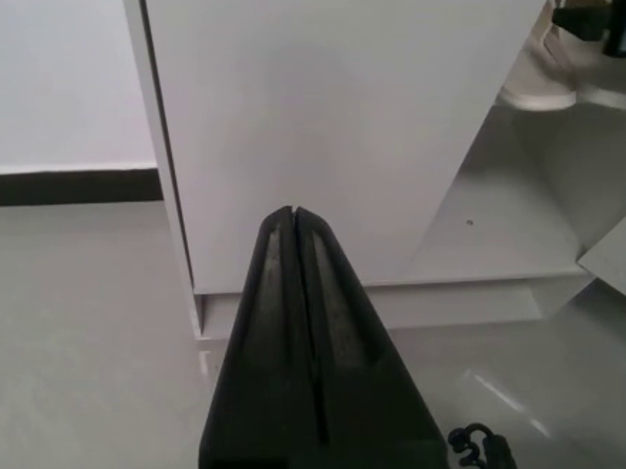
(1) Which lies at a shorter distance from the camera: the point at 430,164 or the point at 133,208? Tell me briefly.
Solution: Should be the point at 430,164.
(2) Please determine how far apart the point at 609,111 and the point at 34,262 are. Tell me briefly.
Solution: I get 32.0 inches.
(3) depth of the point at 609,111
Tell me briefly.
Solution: I'd estimate 23.3 inches.
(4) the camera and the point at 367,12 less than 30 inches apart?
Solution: Yep.
